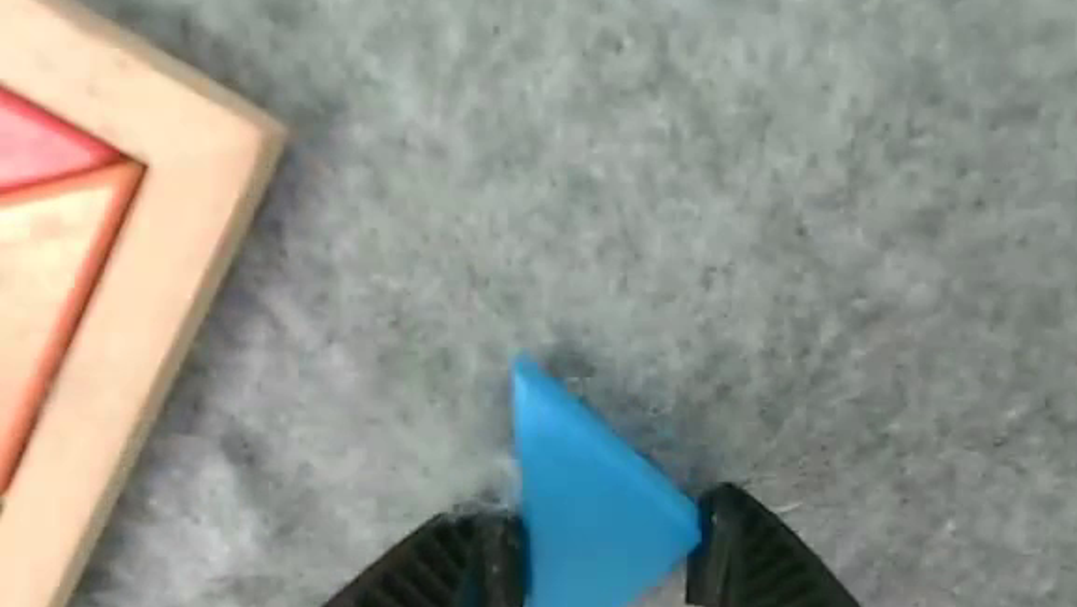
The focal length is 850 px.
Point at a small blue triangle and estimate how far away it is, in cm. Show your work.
Location: (588, 499)
Edge pixels: (520, 516), (697, 508)
Apparent size = sqrt((697 - 520)**2 + (516 - 508)**2) = 177 px
True size ~ 2.4 cm
Depth = focal length * true size / apparent size = 850 * 2.4 / 177 = 11.5 cm
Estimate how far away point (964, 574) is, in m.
0.127
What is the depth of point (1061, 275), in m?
0.112
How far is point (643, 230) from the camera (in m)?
0.107
